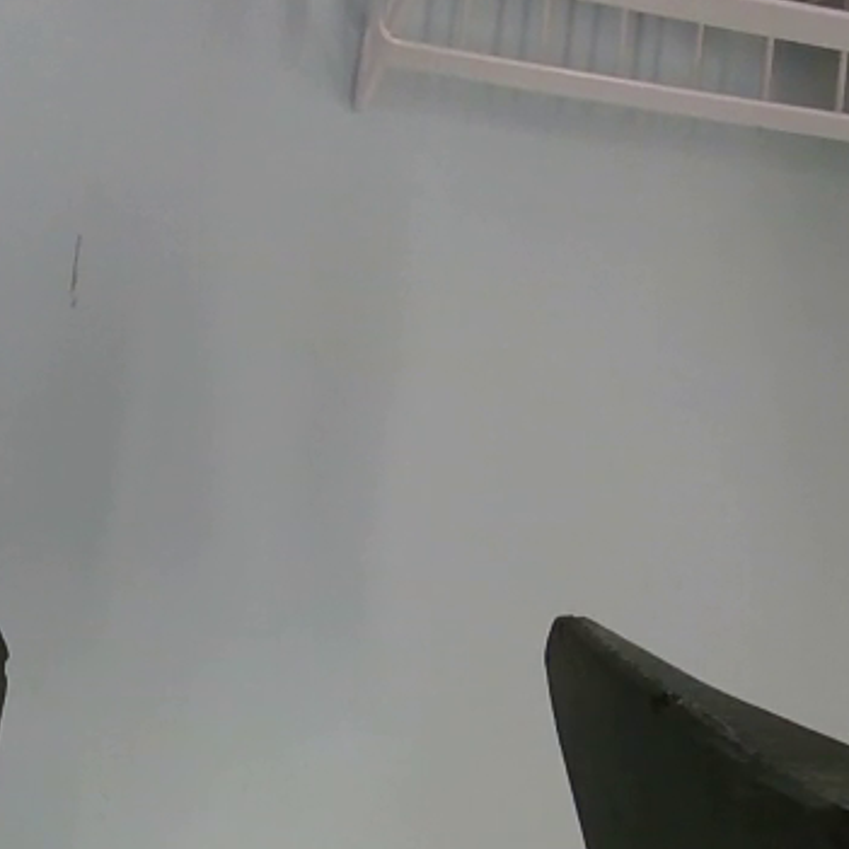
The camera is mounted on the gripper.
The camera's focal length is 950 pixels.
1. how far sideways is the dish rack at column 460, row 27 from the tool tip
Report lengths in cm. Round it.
7 to the right
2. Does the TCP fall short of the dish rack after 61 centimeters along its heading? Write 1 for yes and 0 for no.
0
